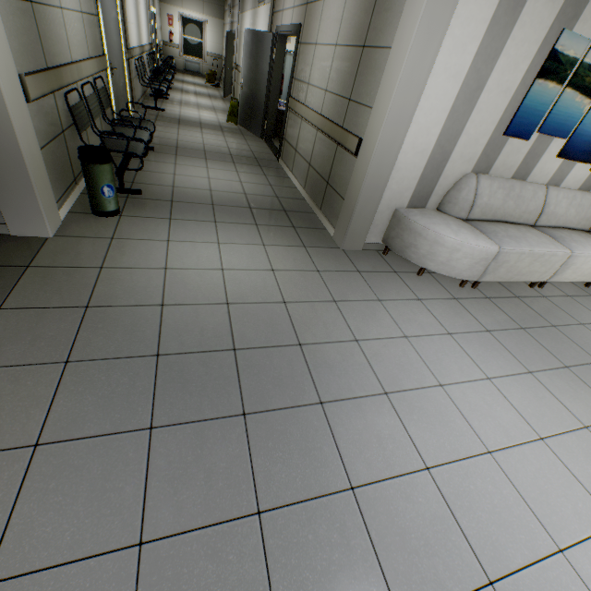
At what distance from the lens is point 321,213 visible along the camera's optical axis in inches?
165

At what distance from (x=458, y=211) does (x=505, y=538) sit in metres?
3.13

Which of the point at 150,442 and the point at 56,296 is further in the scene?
the point at 56,296

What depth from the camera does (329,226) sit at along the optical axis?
3.99 metres

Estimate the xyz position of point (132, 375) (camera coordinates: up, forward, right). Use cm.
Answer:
(-49, 181, -100)

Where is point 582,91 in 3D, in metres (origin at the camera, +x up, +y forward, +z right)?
(2.19, 3.18, 3.08)

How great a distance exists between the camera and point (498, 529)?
1.55 meters

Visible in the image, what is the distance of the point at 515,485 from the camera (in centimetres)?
176

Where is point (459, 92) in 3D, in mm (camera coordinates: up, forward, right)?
(1964, 2863, 1588)

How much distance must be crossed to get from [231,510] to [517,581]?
139 centimetres

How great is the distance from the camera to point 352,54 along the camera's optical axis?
11.2ft

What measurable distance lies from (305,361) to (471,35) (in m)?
3.14

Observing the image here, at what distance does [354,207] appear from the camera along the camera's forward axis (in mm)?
3357

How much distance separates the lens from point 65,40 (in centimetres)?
311

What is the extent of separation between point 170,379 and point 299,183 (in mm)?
4139

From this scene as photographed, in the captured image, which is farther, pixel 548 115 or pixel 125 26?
pixel 125 26

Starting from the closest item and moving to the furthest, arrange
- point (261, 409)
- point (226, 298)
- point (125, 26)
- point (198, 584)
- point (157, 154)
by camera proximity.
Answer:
point (198, 584)
point (261, 409)
point (226, 298)
point (157, 154)
point (125, 26)

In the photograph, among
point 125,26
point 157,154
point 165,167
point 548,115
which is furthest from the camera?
point 125,26

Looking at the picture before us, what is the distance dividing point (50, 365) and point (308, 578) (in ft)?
5.82

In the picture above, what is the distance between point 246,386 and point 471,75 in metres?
3.44

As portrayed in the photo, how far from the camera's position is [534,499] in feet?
5.64

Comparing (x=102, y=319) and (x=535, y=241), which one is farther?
(x=535, y=241)

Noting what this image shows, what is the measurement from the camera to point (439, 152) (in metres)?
3.21
